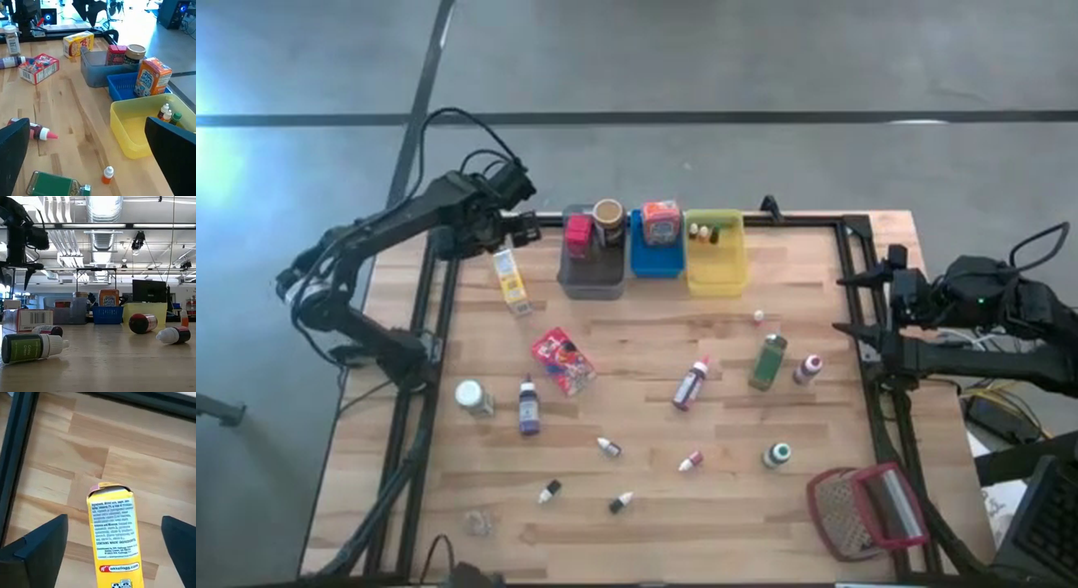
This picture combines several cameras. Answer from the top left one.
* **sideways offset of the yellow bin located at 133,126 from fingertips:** 14 centimeters to the right
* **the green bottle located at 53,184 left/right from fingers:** 5 centimeters to the left
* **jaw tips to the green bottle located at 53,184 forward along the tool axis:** 13 centimeters
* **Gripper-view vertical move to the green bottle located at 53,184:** down
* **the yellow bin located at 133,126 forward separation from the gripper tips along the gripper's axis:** 30 centimeters
